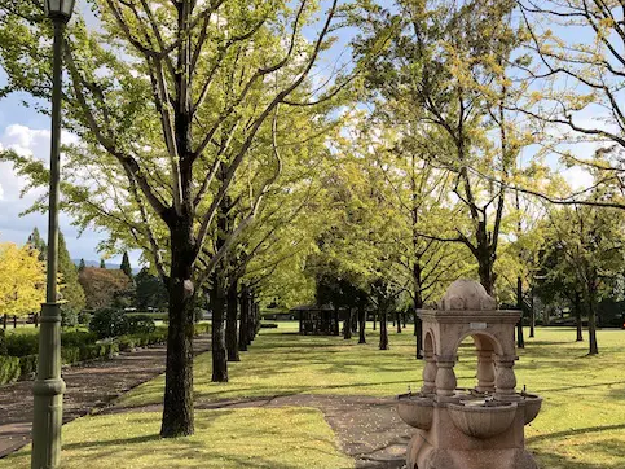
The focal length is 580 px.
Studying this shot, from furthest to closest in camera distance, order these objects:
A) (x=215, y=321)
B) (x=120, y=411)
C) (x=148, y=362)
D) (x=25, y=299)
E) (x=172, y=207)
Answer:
(x=25, y=299) → (x=148, y=362) → (x=215, y=321) → (x=120, y=411) → (x=172, y=207)

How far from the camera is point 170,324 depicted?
36.1ft

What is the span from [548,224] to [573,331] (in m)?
36.1

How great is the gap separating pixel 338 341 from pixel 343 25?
33.8 m

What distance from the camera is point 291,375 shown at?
69.8 ft

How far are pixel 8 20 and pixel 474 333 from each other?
351 inches

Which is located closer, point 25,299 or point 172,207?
point 172,207

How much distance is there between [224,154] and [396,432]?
22.2 feet

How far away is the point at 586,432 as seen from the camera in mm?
10956

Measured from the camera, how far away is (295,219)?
18625mm

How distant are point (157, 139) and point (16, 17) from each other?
134 inches

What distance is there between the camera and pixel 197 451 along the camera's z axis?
376 inches

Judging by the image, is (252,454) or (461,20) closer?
(252,454)

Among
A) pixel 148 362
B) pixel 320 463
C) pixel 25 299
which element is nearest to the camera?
pixel 320 463

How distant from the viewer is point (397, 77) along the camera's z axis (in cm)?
1593

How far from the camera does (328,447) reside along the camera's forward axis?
1006cm

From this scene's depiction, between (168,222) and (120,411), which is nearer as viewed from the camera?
(168,222)

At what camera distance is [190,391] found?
36.1 ft

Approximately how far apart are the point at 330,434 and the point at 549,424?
463 centimetres

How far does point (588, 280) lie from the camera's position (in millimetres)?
29958

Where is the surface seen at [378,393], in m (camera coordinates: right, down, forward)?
(1.90, 4.56, 16.58)

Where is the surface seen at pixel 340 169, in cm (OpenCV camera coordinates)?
(107, -244, 2170)

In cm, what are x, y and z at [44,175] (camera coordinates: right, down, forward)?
(-604, -133, 1349)
